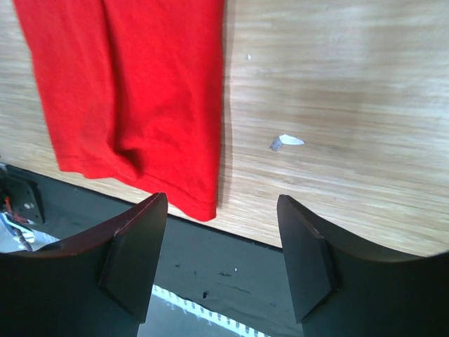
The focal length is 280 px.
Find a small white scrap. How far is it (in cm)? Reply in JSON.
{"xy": [286, 142], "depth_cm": 18.8}
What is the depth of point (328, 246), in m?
0.08
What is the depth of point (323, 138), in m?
0.17
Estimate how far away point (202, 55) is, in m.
0.18
